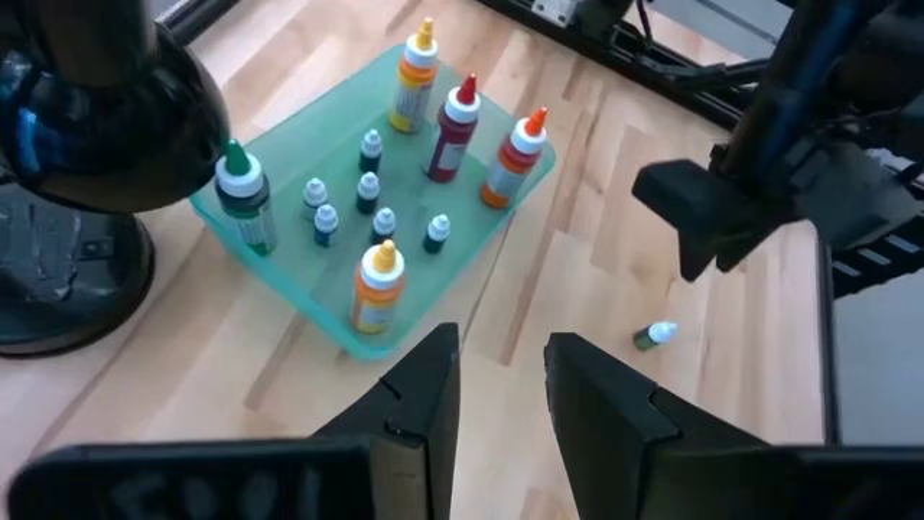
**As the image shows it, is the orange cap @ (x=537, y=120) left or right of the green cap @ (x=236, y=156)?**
right

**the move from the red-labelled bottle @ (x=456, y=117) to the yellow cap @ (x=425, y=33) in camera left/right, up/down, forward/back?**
2.7 centimetres to the left, 7.0 centimetres up and 0.0 centimetres forward

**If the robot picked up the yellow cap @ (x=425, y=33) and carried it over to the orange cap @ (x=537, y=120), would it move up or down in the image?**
down

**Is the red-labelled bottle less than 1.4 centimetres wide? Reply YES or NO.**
NO

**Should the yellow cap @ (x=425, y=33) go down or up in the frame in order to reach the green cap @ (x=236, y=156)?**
down

